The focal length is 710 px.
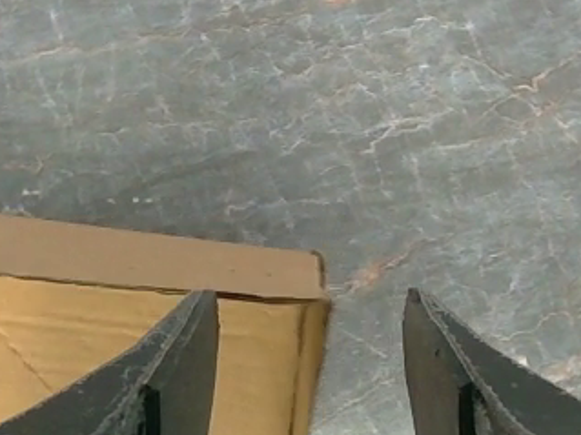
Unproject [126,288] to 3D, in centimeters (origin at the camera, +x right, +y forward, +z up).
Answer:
(-3.8, 16.9, -1.7)

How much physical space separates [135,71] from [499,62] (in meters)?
0.215

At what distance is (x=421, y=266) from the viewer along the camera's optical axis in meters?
0.394

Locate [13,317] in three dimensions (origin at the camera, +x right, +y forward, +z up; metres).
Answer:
(-0.065, 0.171, -0.024)

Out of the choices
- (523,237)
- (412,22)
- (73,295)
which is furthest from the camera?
(412,22)

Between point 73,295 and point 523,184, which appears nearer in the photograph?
point 73,295

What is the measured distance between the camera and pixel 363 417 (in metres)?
0.376

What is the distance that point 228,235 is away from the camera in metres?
0.395

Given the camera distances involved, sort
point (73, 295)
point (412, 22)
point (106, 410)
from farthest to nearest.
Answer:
point (412, 22)
point (73, 295)
point (106, 410)

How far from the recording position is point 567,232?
1.313 ft

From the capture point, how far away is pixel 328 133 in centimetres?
41.0

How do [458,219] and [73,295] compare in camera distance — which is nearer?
[73,295]

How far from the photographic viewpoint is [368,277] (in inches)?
15.44

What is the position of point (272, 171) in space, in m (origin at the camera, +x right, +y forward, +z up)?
(-0.010, 0.404, 0.026)

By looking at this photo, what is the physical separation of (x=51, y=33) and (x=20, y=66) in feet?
0.086

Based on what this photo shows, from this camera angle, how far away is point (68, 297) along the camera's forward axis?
17.0 cm

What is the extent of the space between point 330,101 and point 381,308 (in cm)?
12.3

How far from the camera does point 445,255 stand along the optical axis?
1.298 feet

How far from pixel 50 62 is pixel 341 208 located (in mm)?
188

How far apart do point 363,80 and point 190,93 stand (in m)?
0.101

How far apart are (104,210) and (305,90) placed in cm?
13.3

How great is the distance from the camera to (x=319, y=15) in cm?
42.6

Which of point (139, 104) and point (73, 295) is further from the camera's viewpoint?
point (139, 104)
